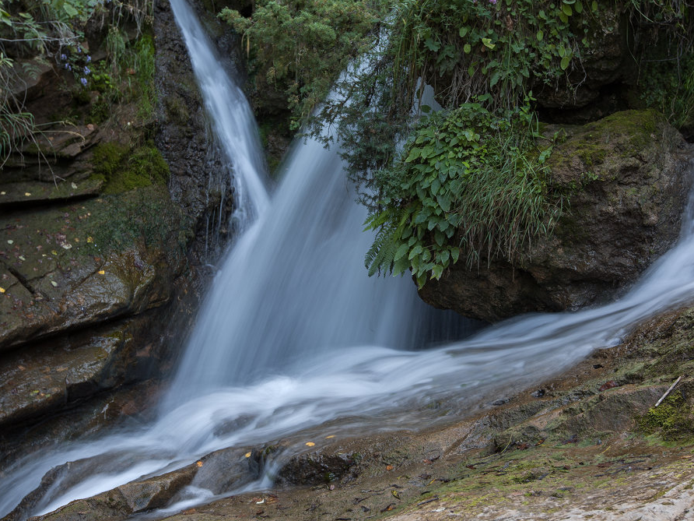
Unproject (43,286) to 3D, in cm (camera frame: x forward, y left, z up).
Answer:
(573, 273, -24)

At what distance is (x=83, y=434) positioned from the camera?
18.8 ft

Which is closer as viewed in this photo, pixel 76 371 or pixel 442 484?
pixel 442 484

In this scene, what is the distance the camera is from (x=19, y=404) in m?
5.34

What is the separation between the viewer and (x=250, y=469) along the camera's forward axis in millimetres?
3945

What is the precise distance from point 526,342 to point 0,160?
16.7 feet

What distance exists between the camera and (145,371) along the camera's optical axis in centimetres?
634

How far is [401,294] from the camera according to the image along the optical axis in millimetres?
6824

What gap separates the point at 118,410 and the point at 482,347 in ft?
11.4

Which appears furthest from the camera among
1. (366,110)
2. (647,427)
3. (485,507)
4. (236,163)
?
(236,163)

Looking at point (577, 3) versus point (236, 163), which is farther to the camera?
point (236, 163)

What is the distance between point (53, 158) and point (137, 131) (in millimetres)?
997

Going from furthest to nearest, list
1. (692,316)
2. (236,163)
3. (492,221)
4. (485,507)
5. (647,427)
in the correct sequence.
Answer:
(236,163) > (492,221) > (692,316) > (647,427) > (485,507)

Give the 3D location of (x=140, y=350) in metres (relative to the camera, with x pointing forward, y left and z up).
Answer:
(6.24, 2.04, -0.89)

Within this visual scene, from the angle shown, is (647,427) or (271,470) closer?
(647,427)

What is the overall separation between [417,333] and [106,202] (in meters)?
3.49

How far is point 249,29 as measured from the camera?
6650 mm

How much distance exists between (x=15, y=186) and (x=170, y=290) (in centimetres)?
175

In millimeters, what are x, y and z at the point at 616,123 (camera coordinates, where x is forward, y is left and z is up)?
(5395, -2339, 1187)

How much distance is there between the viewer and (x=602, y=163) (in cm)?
509

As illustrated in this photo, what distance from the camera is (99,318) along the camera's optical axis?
5.87 meters

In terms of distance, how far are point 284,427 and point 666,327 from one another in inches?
108

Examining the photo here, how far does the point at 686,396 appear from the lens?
270cm
